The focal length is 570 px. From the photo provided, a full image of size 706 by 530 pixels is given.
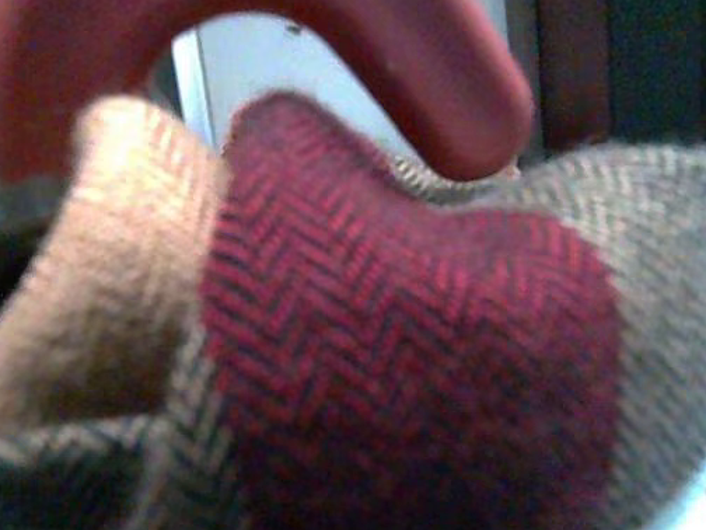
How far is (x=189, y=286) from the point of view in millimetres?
53

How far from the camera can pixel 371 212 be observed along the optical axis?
0.194 ft

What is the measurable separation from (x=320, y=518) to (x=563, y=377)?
2.6 centimetres

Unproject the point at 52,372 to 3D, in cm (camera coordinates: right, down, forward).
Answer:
(-2.9, 1.0, 5.3)

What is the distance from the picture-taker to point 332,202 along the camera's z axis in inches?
2.32

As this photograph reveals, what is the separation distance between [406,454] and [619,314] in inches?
1.05

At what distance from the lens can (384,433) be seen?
4.9 centimetres

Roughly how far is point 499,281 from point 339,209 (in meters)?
0.018

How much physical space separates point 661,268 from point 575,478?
23 millimetres

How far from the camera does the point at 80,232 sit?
5.3 cm

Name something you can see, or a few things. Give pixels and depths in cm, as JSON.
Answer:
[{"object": "bunched herringbone cloth", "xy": [412, 362], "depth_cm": 5.1}]

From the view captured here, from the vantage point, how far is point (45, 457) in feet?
0.168

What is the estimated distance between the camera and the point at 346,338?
49mm

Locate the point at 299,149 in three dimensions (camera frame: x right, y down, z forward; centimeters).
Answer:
(-0.6, -1.3, 6.5)

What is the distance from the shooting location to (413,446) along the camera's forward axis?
0.161ft
